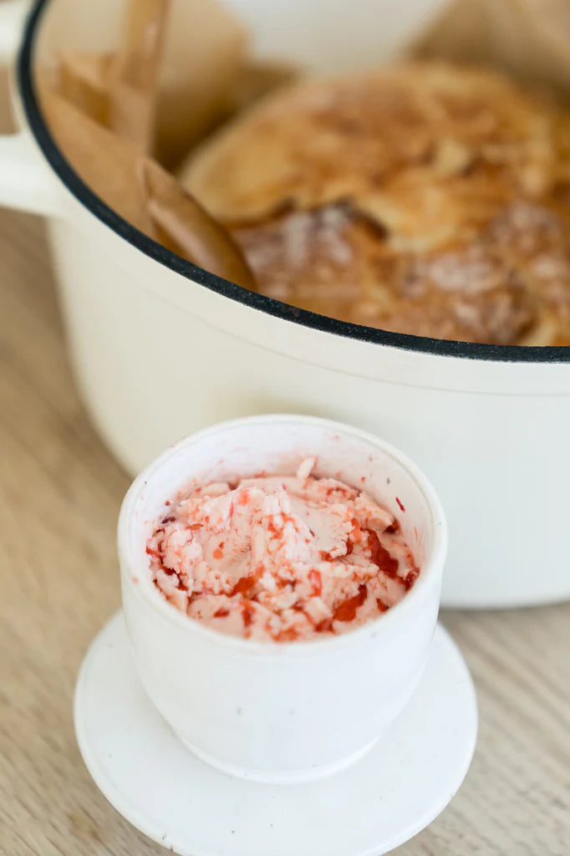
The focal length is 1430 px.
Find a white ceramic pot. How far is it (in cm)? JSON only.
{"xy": [280, 678], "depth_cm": 33.5}
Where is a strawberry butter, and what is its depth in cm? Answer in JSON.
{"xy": [280, 556], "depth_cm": 36.0}
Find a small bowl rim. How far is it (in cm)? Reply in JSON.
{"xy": [294, 644], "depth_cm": 33.4}
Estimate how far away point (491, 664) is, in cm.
45.2
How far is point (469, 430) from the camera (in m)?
0.388
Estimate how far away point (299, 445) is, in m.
0.393
